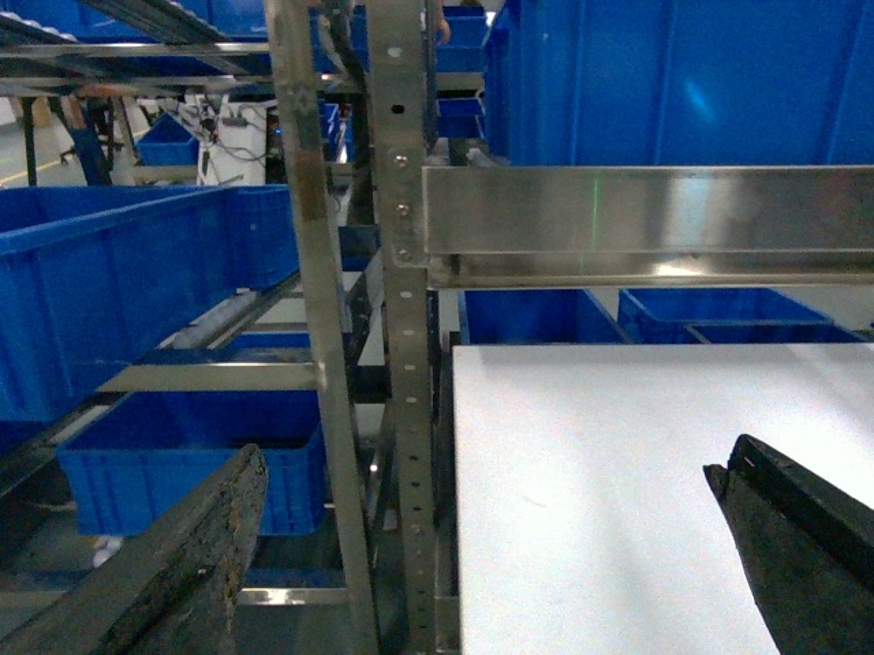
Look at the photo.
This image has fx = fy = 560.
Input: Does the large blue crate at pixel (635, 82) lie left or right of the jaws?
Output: Right
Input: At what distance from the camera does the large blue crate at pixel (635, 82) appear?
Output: 16.5 inches
